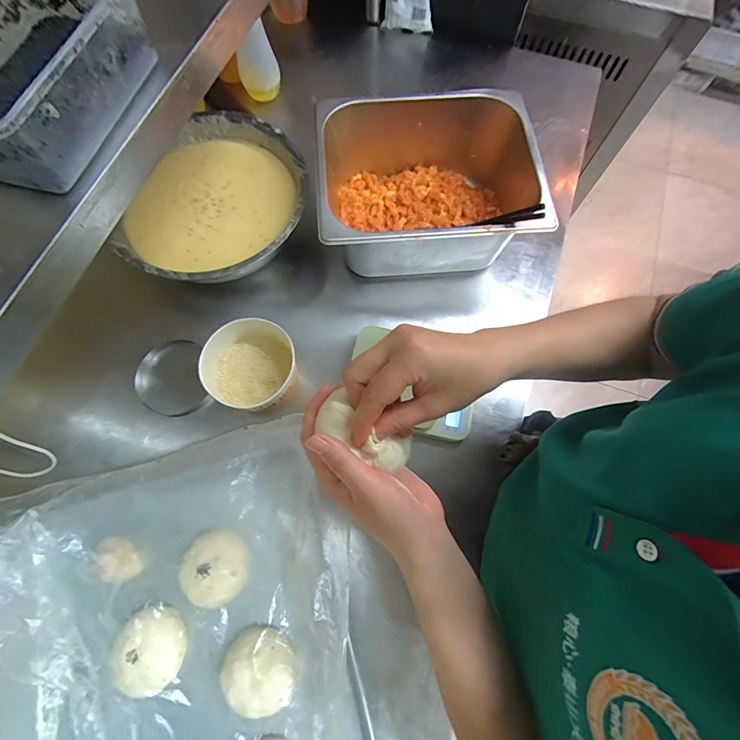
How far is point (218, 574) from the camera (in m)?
0.453
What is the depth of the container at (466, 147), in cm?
59.5
